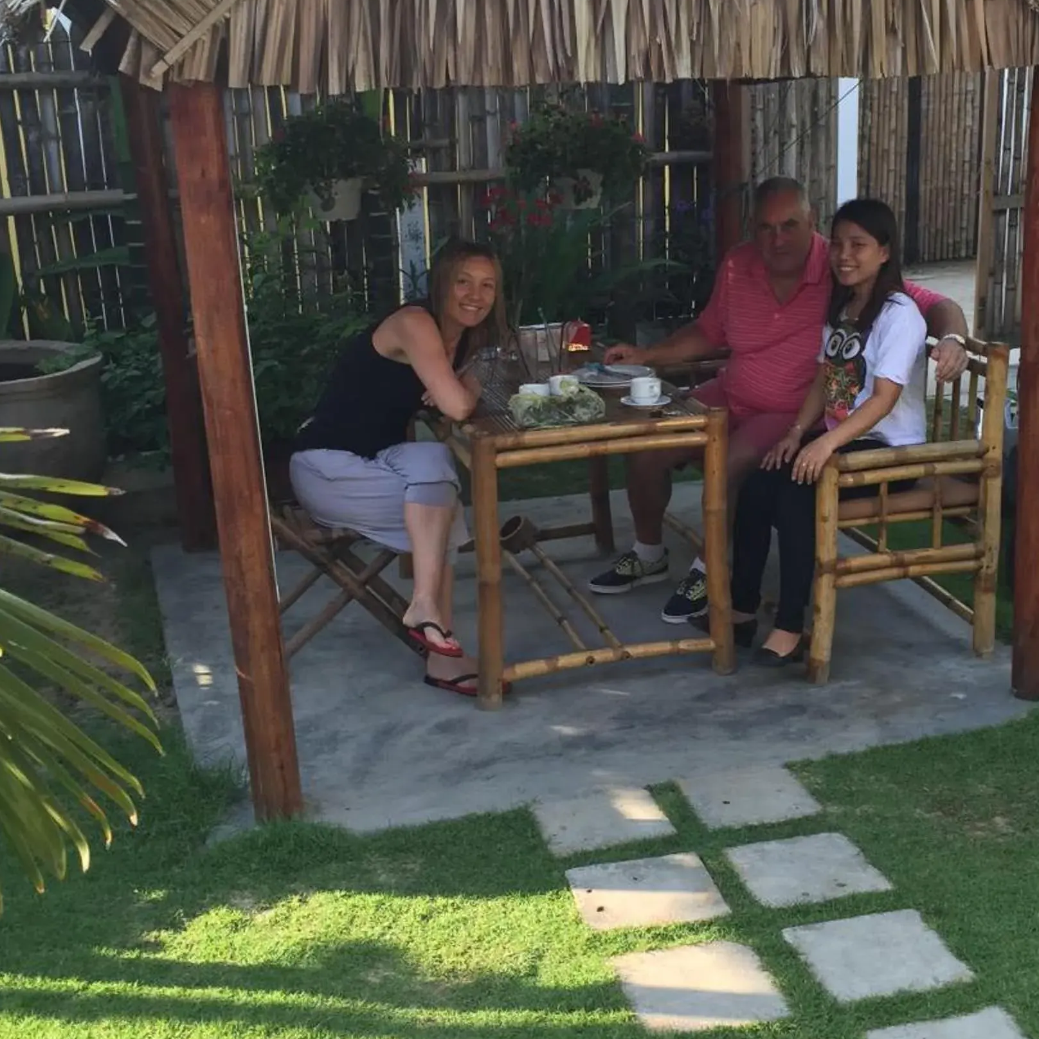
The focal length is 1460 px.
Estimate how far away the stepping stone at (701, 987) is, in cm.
290.6
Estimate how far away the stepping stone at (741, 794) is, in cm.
366.8
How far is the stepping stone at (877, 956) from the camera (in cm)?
298.6
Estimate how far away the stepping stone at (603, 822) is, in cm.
357.8
